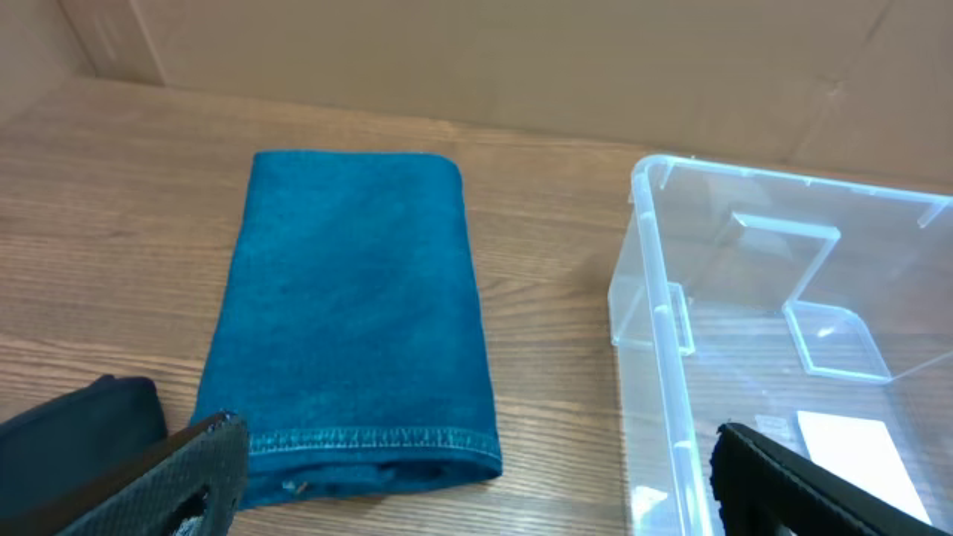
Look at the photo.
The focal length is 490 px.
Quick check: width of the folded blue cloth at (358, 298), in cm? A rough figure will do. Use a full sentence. The real-world width of the folded blue cloth at (358, 298) is close to 19 centimeters.
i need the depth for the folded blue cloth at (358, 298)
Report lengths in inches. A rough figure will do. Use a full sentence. The distance between the lens and the folded blue cloth at (358, 298) is 14 inches.
